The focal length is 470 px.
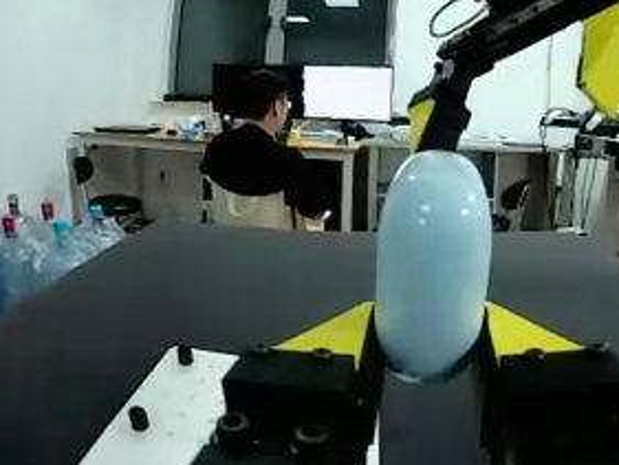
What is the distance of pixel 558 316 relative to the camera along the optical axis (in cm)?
38.6

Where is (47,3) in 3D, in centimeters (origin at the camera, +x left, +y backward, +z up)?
(149.5, -199.3, 107.8)

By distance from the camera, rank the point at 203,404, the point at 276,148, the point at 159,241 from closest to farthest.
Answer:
the point at 203,404
the point at 159,241
the point at 276,148

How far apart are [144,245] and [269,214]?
1.092 meters

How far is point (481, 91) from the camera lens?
2.601 m

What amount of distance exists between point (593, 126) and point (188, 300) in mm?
1879

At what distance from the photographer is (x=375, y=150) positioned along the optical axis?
8.027ft

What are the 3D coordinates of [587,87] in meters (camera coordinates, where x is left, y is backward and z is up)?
(-0.089, -0.125, 0.045)

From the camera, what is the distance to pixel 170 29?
9.583 feet

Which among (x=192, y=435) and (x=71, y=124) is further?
(x=71, y=124)

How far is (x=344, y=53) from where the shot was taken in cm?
284.2

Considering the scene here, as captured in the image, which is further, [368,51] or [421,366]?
[368,51]

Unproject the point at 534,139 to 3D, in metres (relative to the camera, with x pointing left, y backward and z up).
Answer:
(-1.304, -2.439, 0.518)

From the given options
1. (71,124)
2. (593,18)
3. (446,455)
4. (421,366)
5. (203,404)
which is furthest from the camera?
(71,124)

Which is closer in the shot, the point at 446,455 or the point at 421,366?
the point at 421,366

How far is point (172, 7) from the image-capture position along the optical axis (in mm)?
2881

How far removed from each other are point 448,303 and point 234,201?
162.9cm

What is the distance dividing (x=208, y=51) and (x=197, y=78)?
0.198m

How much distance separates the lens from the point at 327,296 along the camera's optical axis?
1.537 ft

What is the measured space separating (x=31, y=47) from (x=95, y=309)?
7.268 feet

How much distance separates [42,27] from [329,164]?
1.721 metres

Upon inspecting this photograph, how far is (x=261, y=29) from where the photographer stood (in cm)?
291.5

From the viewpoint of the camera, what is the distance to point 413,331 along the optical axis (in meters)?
0.100
